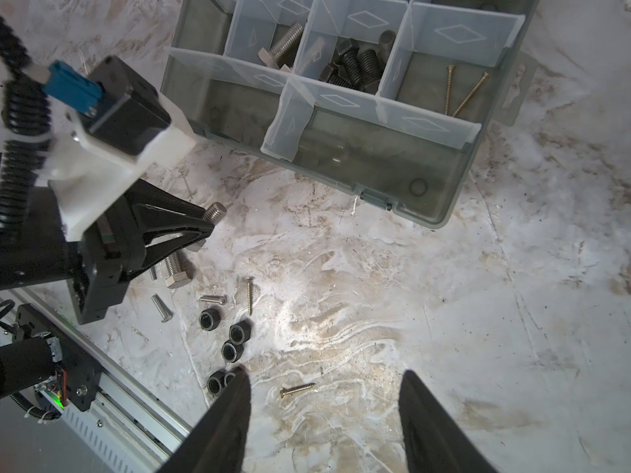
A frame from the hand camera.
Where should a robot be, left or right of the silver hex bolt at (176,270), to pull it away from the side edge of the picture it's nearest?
right
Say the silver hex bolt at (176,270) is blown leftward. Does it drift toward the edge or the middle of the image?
the edge
